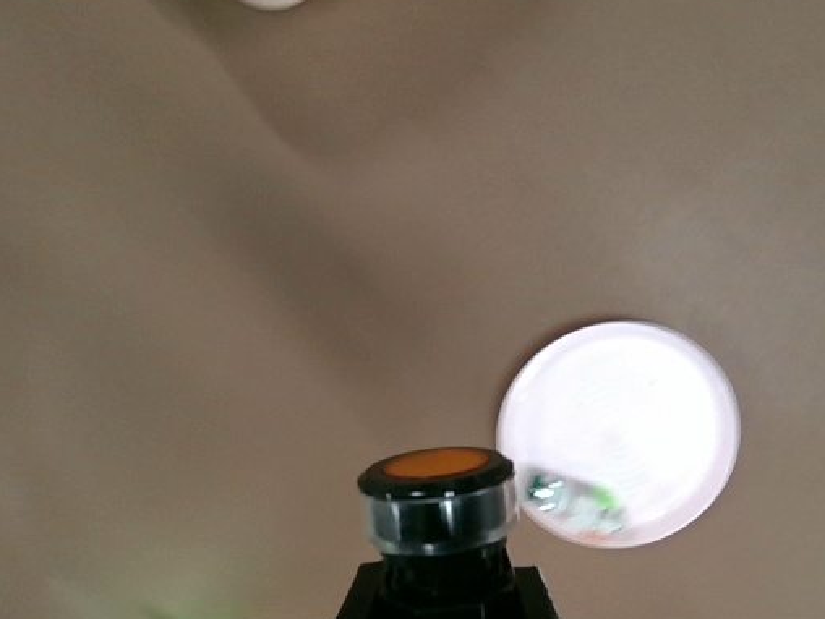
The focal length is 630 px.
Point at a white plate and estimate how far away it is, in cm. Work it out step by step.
Location: (621, 410)
Edges: (578, 331), (664, 536)
Apparent size = sqrt((664 - 578)**2 + (536 - 331)**2) = 222 px
Physical size ~ 18.2 cm
Depth = focal length * physical size / apparent size = 630 * 18.2 / 222 = 51.6 cm
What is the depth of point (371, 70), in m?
0.467
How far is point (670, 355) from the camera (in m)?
0.490
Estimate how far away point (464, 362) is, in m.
0.508
